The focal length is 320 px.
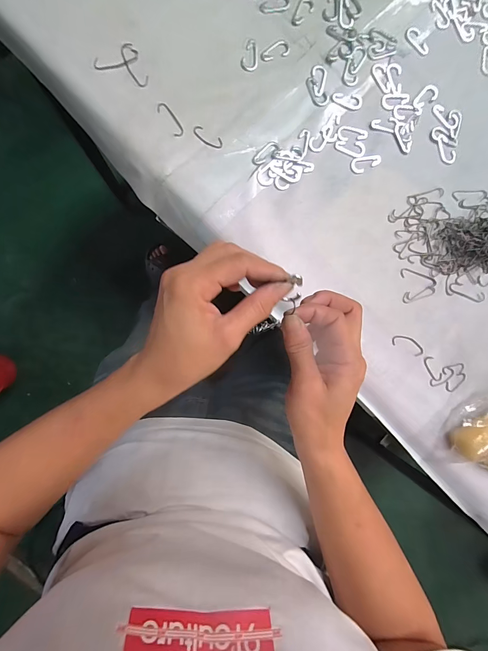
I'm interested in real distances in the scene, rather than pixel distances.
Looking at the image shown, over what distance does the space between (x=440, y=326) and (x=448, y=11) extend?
1.294ft

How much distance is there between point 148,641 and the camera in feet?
0.550

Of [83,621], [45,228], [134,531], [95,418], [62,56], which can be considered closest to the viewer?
[83,621]

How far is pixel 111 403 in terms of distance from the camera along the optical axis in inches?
9.04

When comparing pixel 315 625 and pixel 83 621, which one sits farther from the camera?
pixel 315 625

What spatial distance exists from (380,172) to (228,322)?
1.011 ft

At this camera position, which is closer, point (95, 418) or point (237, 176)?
point (95, 418)

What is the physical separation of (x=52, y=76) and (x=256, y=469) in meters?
0.484

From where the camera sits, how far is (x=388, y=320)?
1.261ft

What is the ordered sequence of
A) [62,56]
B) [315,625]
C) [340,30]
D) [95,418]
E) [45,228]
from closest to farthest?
[315,625], [95,418], [62,56], [340,30], [45,228]

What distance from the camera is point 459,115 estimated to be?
39.8cm

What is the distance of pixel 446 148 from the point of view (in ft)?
1.303

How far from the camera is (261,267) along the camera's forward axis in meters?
0.213

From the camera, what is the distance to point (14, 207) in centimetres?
112.7

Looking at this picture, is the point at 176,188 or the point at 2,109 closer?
the point at 176,188

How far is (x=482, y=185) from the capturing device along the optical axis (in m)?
0.399

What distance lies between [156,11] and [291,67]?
16.0cm

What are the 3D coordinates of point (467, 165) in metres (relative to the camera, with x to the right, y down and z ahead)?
(0.276, -0.198, 0.397)

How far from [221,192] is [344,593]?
40.8 centimetres

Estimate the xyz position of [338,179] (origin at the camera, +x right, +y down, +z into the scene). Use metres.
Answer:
(0.113, -0.174, 0.384)

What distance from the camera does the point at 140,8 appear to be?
13.92 inches

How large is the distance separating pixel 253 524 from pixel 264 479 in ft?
0.143

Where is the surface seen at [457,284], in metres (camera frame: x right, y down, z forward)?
(0.262, -0.051, 0.395)
